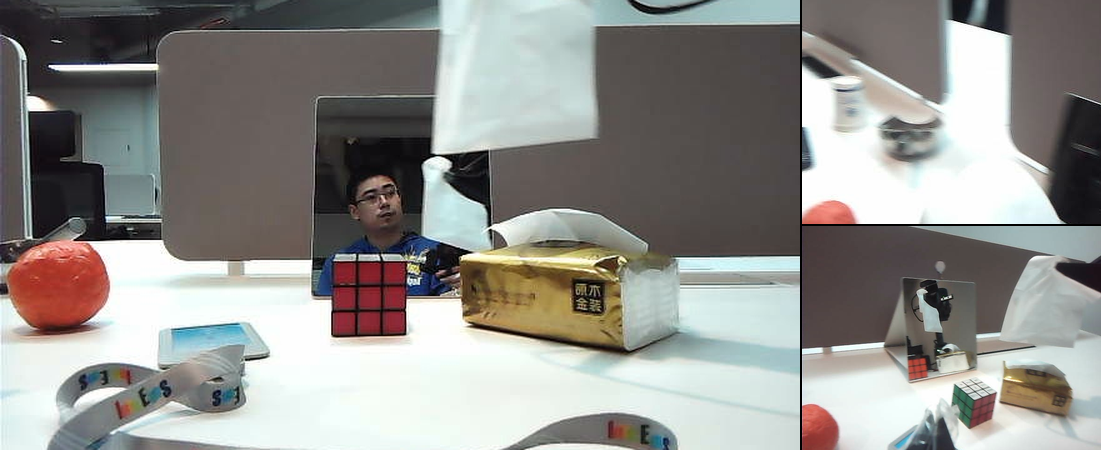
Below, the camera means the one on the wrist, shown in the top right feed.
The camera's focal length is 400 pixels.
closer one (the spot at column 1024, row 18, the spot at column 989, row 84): the spot at column 1024, row 18
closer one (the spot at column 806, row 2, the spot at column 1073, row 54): the spot at column 1073, row 54
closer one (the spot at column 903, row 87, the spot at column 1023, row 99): the spot at column 1023, row 99
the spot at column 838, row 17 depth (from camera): 1217 millimetres
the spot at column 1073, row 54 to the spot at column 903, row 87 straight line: 616 millimetres
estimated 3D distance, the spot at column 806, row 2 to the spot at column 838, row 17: 270 millimetres
